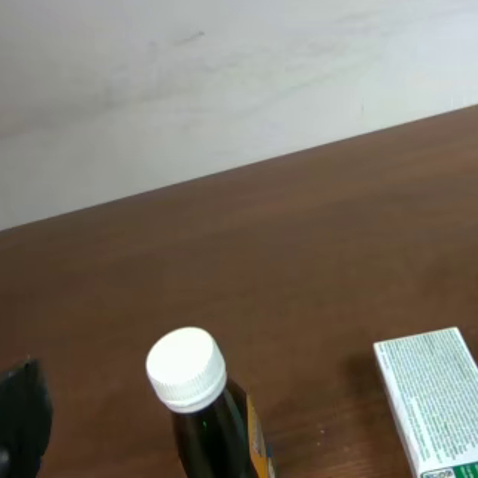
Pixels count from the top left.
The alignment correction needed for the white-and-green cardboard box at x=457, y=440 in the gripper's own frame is 8.2 cm right and 12.6 cm down.
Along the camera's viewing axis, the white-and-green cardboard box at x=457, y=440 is 22.8 cm out.
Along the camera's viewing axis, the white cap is 17.4 cm out.
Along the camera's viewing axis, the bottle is 18.4 cm out.
